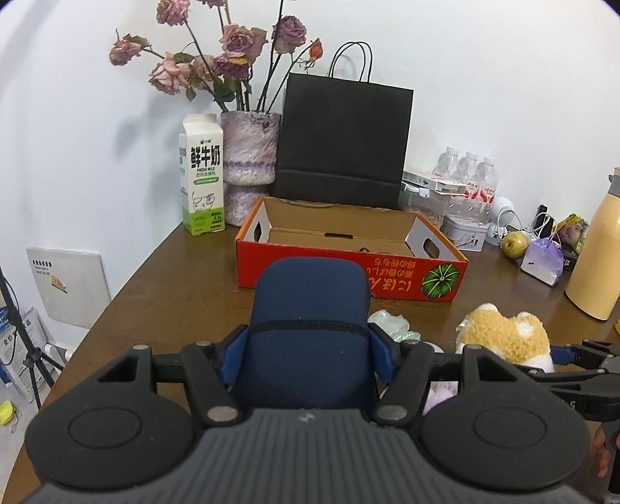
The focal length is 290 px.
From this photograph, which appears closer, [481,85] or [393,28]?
[393,28]

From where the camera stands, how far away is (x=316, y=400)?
4.14 inches

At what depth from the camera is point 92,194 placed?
65.1 centimetres

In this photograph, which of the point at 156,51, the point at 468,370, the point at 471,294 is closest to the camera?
the point at 468,370

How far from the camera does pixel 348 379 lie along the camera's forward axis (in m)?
0.112

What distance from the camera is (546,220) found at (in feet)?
2.198

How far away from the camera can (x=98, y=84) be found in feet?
1.692

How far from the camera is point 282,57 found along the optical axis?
1.774 ft

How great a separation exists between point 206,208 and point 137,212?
0.310 meters

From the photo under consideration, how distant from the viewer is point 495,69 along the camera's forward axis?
0.530 metres

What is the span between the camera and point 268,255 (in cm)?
36.6

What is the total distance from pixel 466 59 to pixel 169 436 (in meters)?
0.848

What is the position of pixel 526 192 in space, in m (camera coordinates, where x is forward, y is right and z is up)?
(0.685, 0.667, 0.203)

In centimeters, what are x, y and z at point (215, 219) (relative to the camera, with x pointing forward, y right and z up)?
(55.5, -18.5, 7.7)

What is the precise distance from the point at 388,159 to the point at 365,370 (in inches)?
19.96

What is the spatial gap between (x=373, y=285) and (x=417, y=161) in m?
0.429

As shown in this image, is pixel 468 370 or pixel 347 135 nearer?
pixel 468 370

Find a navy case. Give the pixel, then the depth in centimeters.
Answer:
[308,326], 13.1 centimeters
